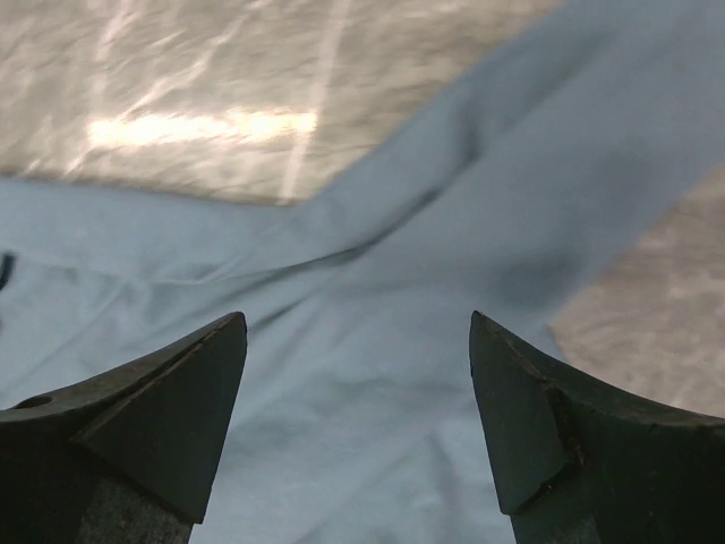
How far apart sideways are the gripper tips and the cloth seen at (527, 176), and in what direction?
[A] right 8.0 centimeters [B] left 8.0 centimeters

A

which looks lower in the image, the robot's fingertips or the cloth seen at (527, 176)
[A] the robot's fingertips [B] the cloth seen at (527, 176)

A

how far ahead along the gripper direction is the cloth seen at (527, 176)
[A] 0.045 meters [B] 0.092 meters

B

